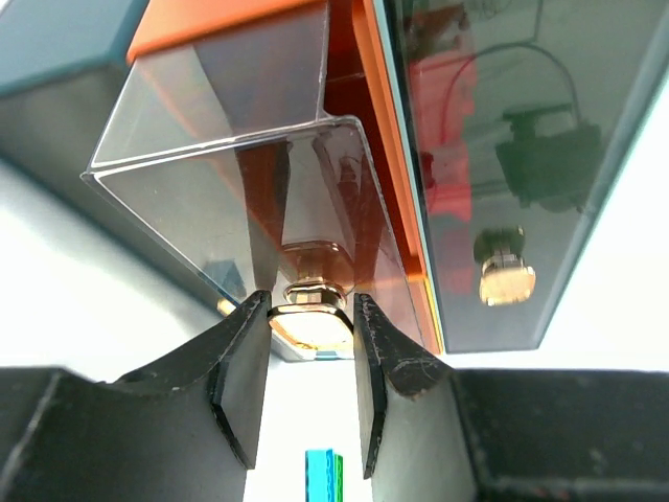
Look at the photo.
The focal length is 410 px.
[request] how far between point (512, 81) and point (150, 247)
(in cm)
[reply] About 18.0cm
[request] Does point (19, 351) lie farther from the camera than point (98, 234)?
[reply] No
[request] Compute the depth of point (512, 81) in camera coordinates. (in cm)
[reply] About 12.3cm
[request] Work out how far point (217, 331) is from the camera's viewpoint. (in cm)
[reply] About 10.3cm
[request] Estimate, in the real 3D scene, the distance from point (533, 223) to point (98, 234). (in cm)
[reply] About 21.1cm
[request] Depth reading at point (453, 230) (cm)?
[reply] About 19.3cm
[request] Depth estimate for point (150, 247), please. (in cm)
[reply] About 21.3cm
